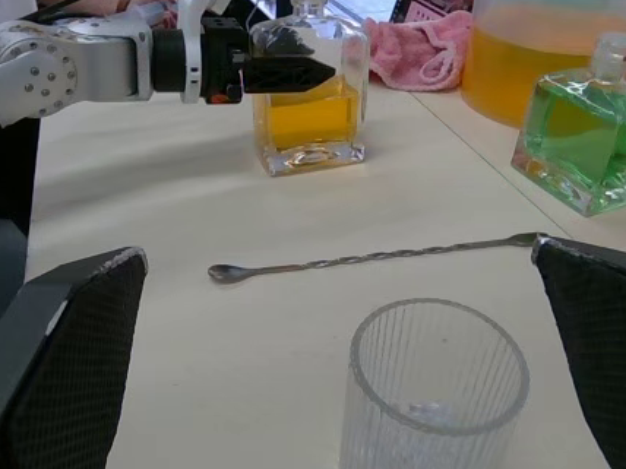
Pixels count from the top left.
[request] Which is nearer to the camera, would you say: the spot at <145, 59> or the spot at <40, 295>?
[reply] the spot at <40, 295>
[request] distance the spot at <385, 425> and the spot at <168, 339>
I need it in cm.
[reply] 17.5 cm
[request] Next, the distance between the spot at <53, 357> and the spot at <8, 317>. I need it in cm.
[reply] 0.9 cm
[request] Which object, the spot at <168, 339> or the spot at <543, 219>, has more distance to the camera?
[reply] the spot at <543, 219>
[request] Can you tell if the spot at <385, 425> is closer to the camera than the spot at <8, 317>?
[reply] no
